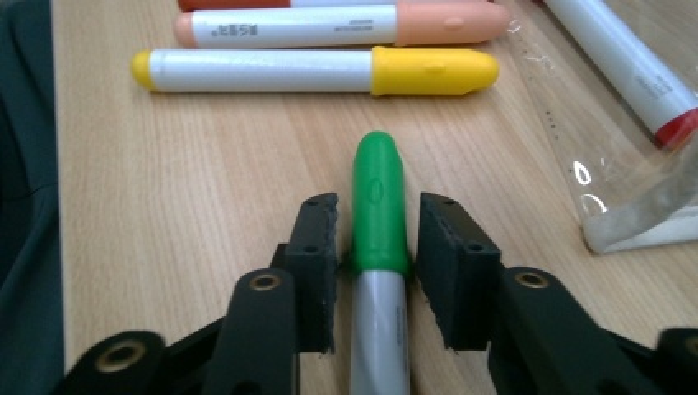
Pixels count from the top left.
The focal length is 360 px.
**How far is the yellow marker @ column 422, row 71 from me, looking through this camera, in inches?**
The camera is 5.2 inches from the yellow marker @ column 422, row 71.

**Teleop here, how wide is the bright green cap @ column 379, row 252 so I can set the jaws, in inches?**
It's about 0.5 inches across.

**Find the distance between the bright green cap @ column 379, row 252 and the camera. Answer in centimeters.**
I'd estimate 8.5 centimeters.

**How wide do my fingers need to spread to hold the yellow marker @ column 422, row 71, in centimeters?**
I'd estimate 1.4 centimeters.

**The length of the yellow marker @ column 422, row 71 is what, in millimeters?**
It's about 135 millimeters long.

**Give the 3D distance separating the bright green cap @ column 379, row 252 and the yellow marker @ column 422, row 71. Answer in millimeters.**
approx 79 millimeters

